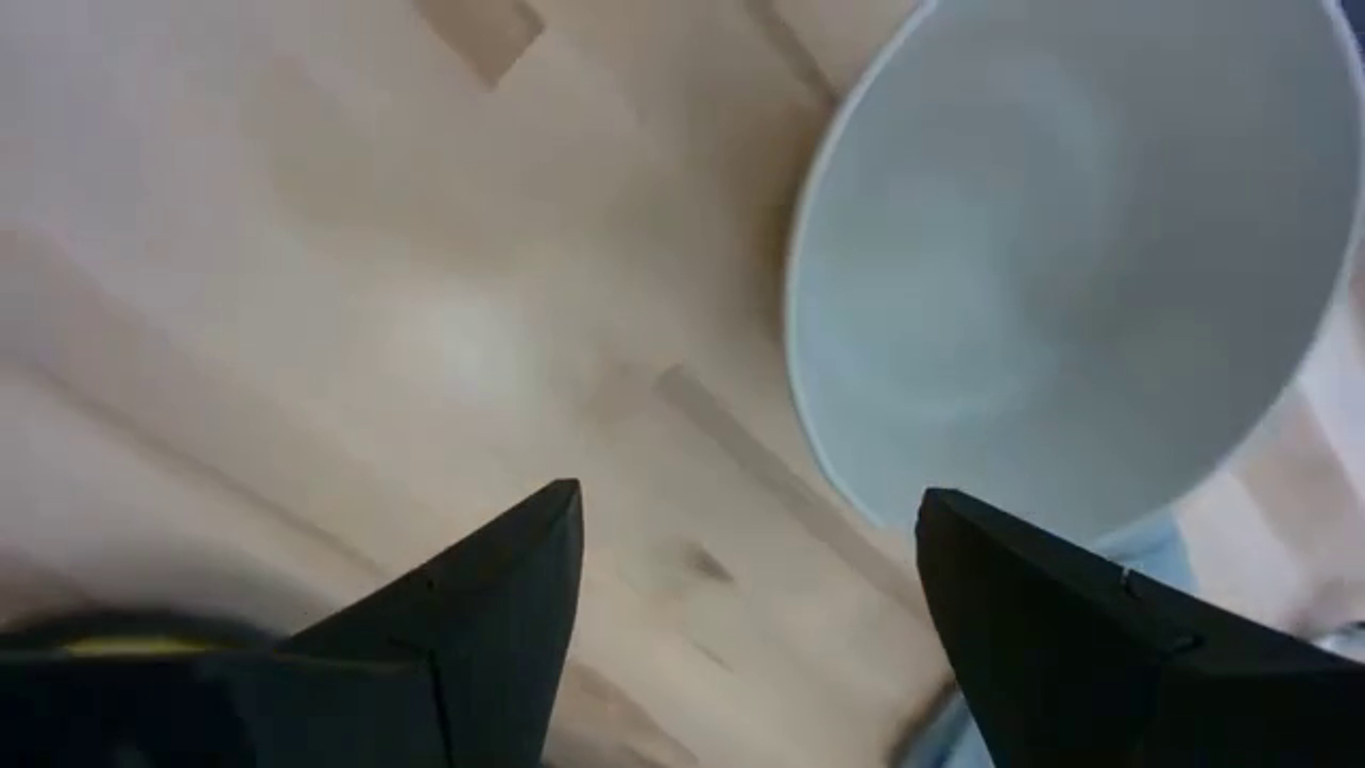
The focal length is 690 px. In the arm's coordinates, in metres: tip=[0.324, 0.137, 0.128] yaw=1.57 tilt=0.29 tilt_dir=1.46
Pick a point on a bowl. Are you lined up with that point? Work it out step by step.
Bowl: at (1067, 254)
Spot straight below the gripper: (594, 290)
Gap right in the picture ≈ 0.201 m
Gap up in the picture ≈ 0.004 m
Picture right, in the arm's axes = (cos(yaw), sin(yaw)) = (cos(1.57), sin(1.57)) = (0.001, 1.000)
Picture up, in the arm's axes = (-sin(yaw), cos(yaw)) = (-1.000, 0.001)
Move = gap right × picture right + gap up × picture up = 0.201 × (0.001, 1.000) + 0.004 × (-1.000, 0.001) = (-0.004, 0.201) m
New position = tip + move = (0.324, 0.137) + (-0.004, 0.201) = (0.320, 0.338) m
Length of the move = √((-0.004)² + 0.201²) = 0.201 m
Lined up (within 0.02 m)? 0.201 ≥ 0.02, so no
